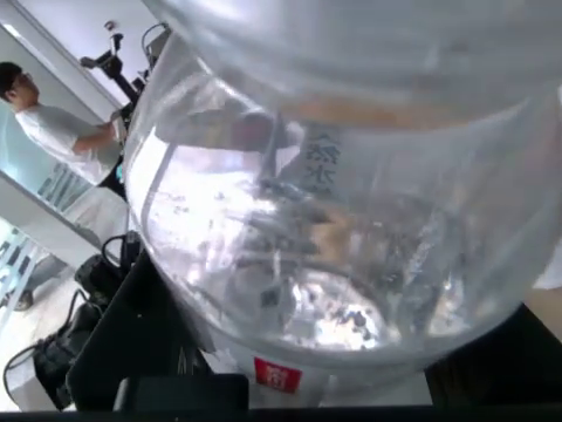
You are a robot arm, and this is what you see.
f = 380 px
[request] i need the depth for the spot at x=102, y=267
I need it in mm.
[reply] Looks like 626 millimeters.
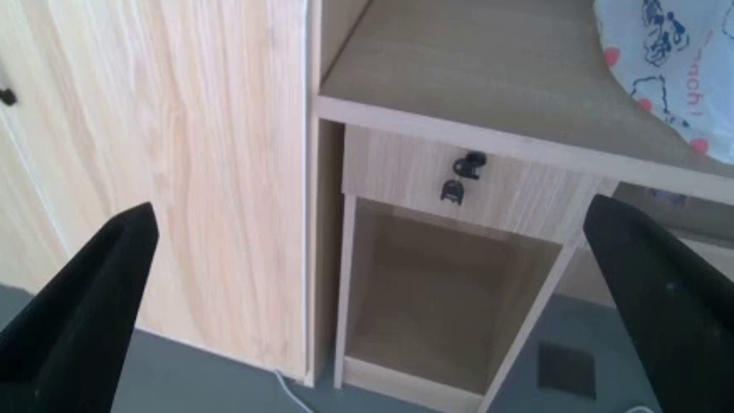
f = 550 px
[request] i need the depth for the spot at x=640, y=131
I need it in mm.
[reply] Looks like 543 millimeters.
